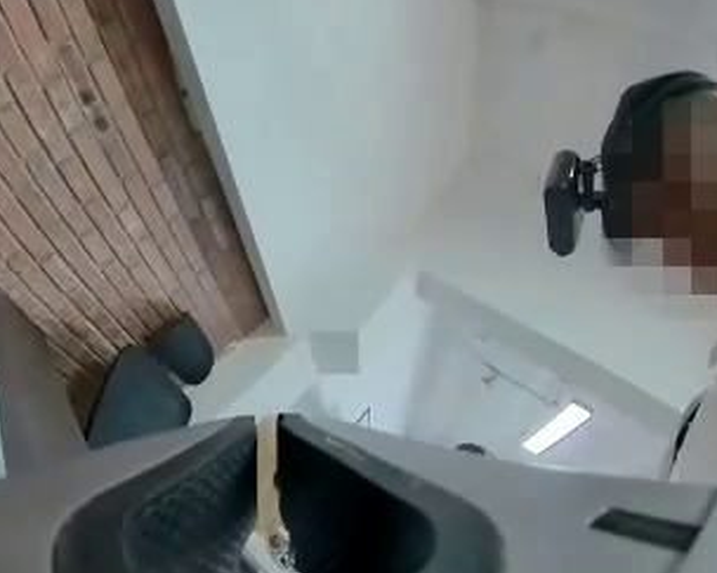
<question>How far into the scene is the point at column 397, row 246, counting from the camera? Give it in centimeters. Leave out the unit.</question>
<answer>192</answer>
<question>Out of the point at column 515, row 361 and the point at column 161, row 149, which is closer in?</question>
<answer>point at column 161, row 149</answer>
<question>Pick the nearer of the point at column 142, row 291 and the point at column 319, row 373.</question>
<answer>point at column 142, row 291</answer>
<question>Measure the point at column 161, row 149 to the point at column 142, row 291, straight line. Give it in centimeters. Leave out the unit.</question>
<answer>44</answer>
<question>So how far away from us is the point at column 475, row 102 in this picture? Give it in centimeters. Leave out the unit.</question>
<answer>196</answer>
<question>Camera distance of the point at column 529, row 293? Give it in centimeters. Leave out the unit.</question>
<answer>174</answer>
